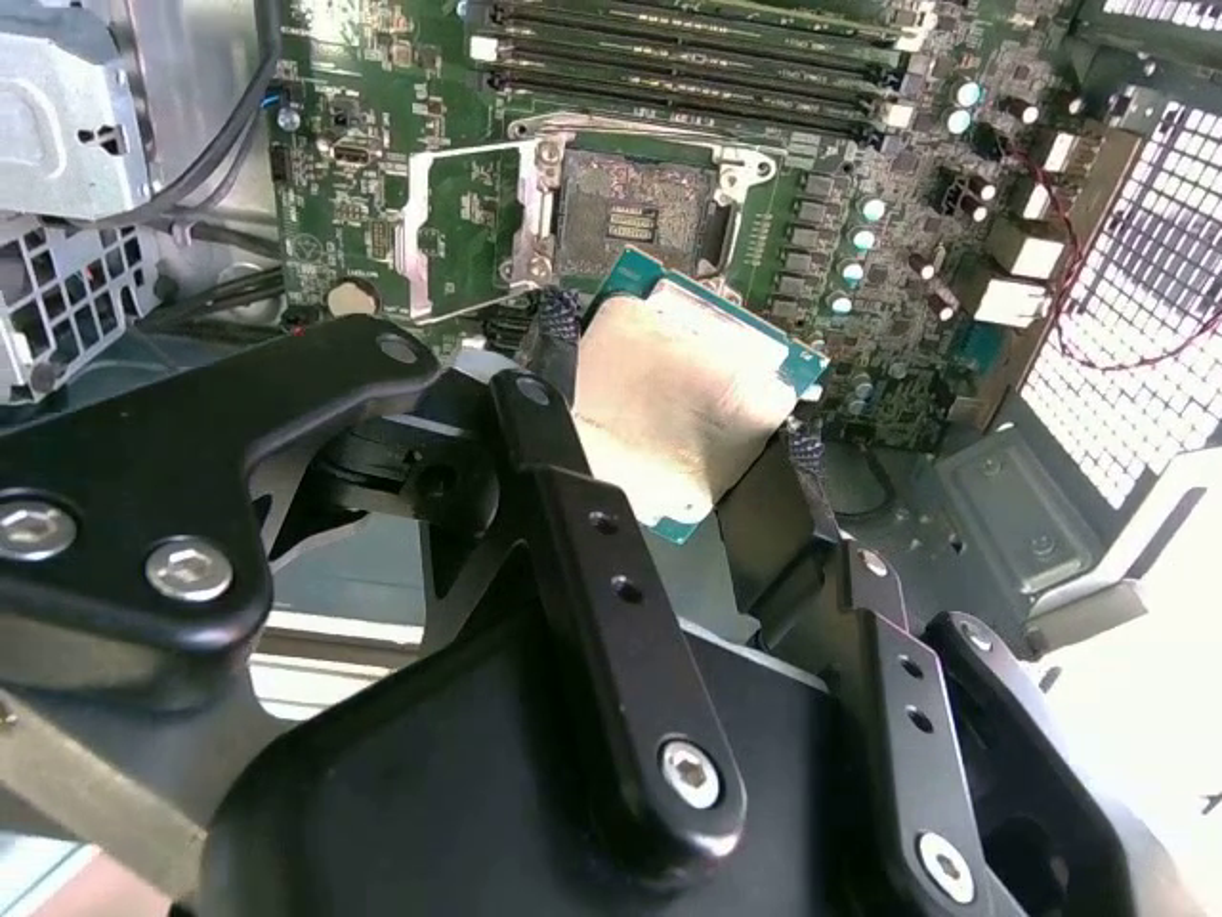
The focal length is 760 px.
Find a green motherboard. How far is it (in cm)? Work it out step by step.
Position in the image: (799, 153)
Edge pixels: (281, 225), (990, 225)
Size in the image = 990 − 281 = 709 px
Real size ≈ 28.6 cm
Distance from the camera = focal length × real size ÷ size in the image = 760 × 28.6 ÷ 709 = 30.7 cm
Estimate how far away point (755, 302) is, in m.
0.32
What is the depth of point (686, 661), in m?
0.07
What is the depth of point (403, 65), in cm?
27.4
